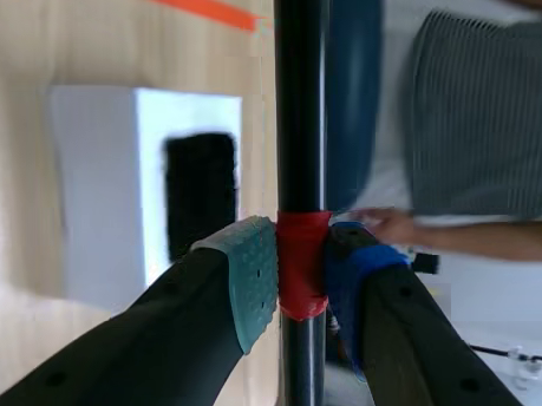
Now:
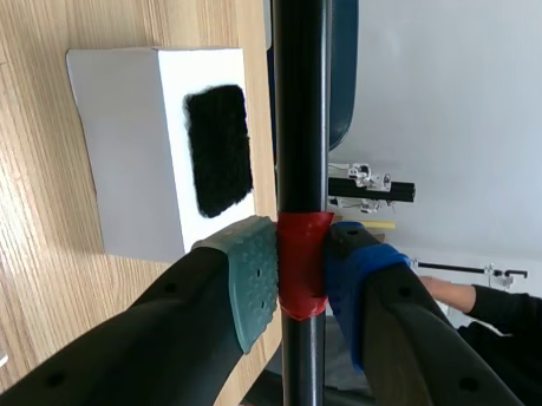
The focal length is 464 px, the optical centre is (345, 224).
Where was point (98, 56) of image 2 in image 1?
[80, 92]
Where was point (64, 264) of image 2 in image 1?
[15, 307]
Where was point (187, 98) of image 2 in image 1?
[166, 141]
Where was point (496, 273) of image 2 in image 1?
[521, 357]
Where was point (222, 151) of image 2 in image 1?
[203, 201]
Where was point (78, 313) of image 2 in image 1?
[24, 360]
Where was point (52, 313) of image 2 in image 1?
out of view
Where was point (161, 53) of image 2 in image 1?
[142, 92]
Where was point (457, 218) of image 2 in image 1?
[482, 295]
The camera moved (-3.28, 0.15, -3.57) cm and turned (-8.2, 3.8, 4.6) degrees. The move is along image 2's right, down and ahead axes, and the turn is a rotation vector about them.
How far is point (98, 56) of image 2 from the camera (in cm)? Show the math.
In image 1: (80, 92)
Lens distortion: small
With the camera's turn undone = (80, 92) rotated by (8.2, -3.8, -4.6) degrees = (9, 35)
Shift in x = 9 − 98 = -89 px
Pixels from centre = 9 − 345 = -336 px
Depth = (focal length × move right − pixels from centre × move ahead) ÷ shift = (464 × (-3.28) − (-336) × (-3.57)) ÷ (-89) = (-1521.92 − 1199.52) ÷ (-89) = -2721.44 ÷ (-89) = 30.6 cm
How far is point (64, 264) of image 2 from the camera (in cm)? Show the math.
In image 1: (15, 307)
Lens distortion: too large to triangulate
Estimated depth ≈ 33.0 cm
